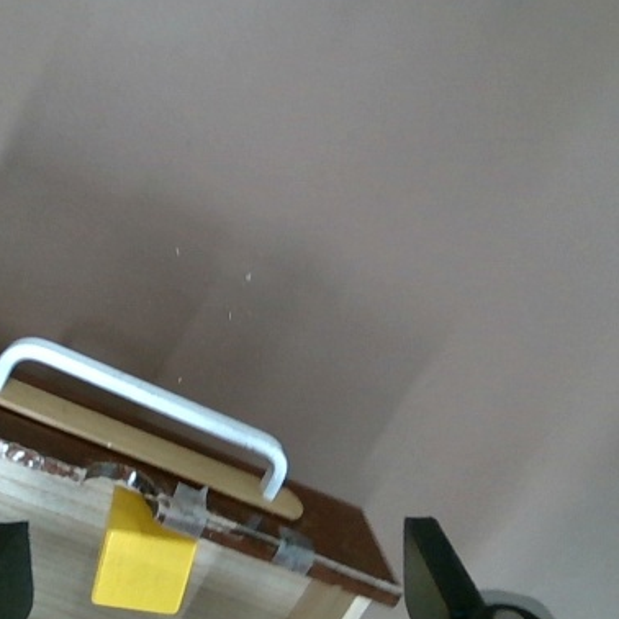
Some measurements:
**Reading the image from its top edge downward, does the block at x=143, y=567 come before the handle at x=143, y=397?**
no

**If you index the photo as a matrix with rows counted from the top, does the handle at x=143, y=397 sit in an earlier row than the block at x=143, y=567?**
yes

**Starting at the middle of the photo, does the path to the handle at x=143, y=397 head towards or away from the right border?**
away from

